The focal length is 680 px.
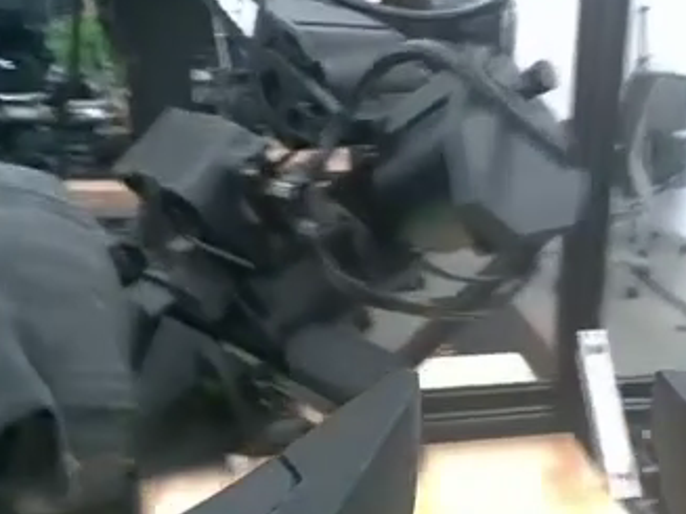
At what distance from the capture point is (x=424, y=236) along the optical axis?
0.865ft

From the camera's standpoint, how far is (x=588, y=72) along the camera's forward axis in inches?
21.13

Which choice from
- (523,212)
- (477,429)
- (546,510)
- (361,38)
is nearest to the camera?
(523,212)

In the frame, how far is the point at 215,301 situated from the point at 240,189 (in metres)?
0.044

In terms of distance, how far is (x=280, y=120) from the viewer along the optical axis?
12.56 inches

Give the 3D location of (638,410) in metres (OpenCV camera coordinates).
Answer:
(0.289, 0.150, 0.620)

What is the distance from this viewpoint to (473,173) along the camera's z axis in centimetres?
23.6

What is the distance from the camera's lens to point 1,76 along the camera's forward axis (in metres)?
4.295

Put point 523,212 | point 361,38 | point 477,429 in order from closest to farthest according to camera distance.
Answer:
point 523,212 < point 361,38 < point 477,429

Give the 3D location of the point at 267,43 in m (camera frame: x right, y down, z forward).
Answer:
(-0.033, -0.101, 0.337)

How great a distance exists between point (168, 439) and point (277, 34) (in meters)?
0.190

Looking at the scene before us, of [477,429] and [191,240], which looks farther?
[477,429]

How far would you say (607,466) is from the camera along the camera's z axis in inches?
21.33

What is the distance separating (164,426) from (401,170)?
0.411 feet

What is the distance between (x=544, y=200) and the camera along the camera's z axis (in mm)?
250

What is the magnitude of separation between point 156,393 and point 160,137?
0.299ft

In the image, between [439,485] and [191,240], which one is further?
[439,485]

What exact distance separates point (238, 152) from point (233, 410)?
92mm

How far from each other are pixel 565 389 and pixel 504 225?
42.5 centimetres

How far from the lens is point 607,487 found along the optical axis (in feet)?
1.761

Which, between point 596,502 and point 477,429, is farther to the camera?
point 477,429

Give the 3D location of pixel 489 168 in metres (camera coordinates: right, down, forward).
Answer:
(0.053, -0.032, 0.240)

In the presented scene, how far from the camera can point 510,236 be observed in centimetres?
24.2
